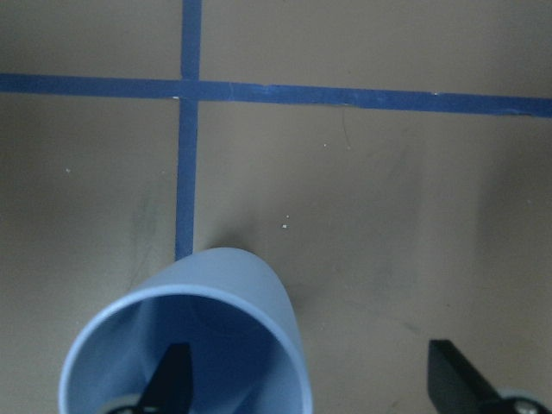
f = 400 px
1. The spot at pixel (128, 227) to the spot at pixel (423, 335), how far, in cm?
17.6 centimetres
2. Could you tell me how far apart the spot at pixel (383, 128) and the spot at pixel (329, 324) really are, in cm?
11.3 centimetres
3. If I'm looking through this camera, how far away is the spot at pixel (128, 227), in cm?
22.4 centimetres
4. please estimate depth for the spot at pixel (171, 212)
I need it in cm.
22.2 centimetres
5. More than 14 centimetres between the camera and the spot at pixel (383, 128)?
Yes
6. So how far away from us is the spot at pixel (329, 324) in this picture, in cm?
22.7 centimetres
